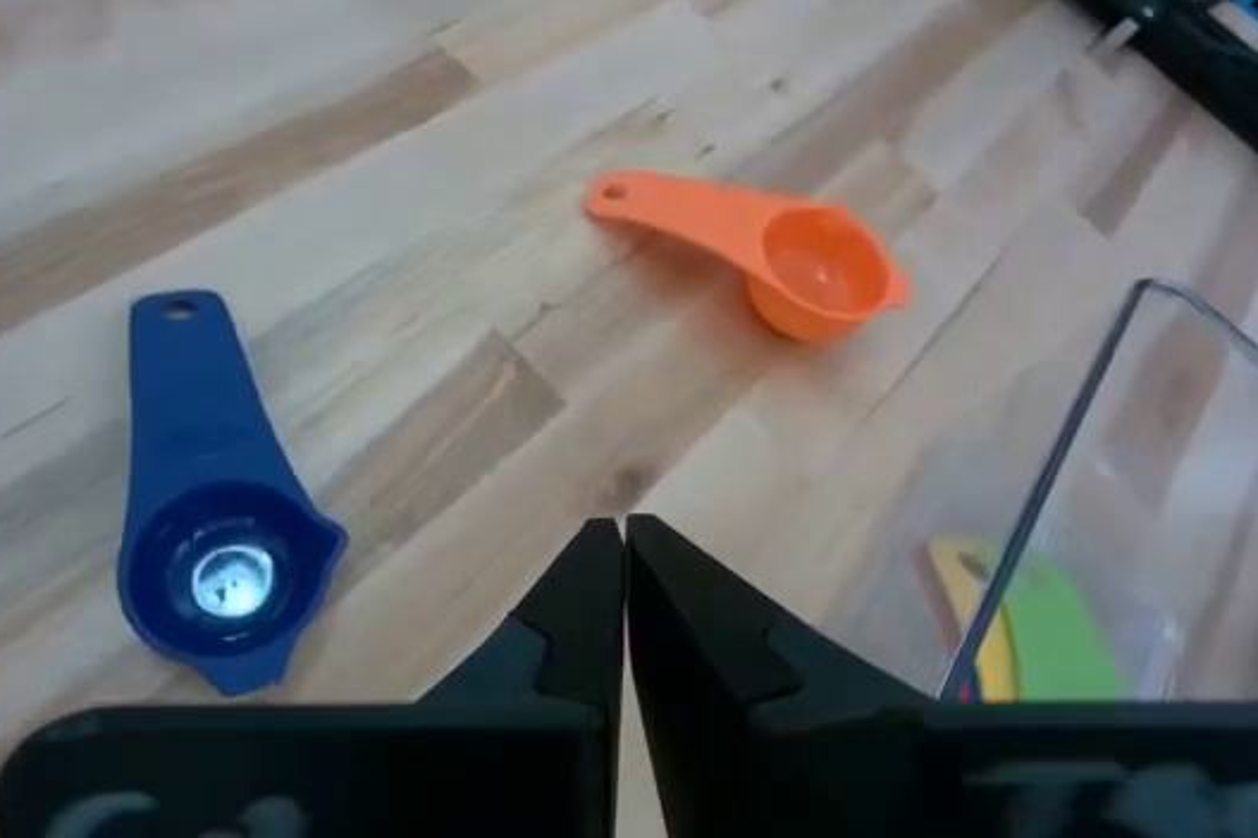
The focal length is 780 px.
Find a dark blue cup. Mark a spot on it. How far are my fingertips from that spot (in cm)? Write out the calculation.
Where the fingertips would meet: pixel (620, 551), depth ≈ 11.0 cm
Dark blue cup: pixel (213, 526), depth ≈ 22.2 cm
Ahead = object depth - fingertip depth = 22.2 - 11.0 = 11.2 cm
Right of the fingertips ≈ -10.7 cm
Down from the fingertips ≈ 1.3 cm
Total distance = √(ahead² + right² + down²) = √(11.2² + (-10.7)² + 1.3²) = 15.5 cm
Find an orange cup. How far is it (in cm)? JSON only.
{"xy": [781, 249], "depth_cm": 33.8}
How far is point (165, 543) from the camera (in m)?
0.21
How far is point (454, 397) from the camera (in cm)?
27.6
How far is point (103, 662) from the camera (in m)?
0.21
